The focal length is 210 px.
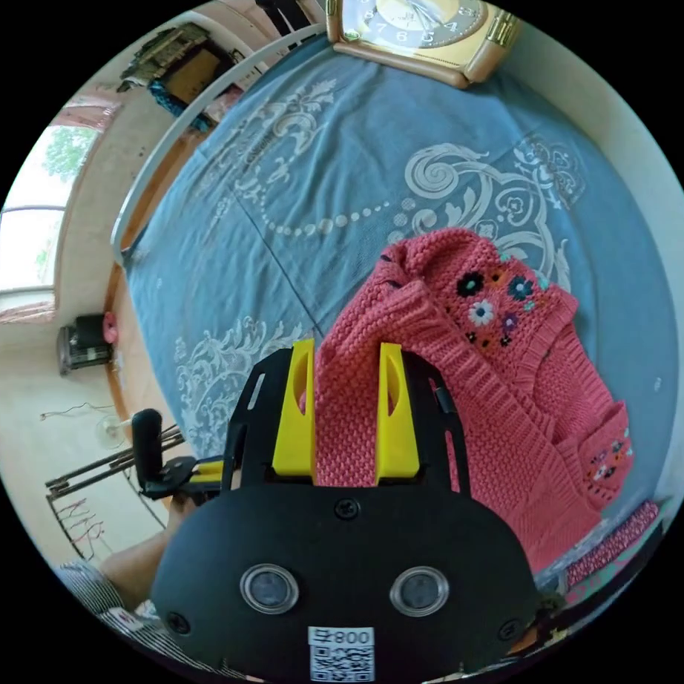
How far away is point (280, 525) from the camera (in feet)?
0.129

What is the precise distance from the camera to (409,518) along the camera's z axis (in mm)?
41

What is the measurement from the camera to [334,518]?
4.1 cm

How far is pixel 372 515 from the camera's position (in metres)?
0.042
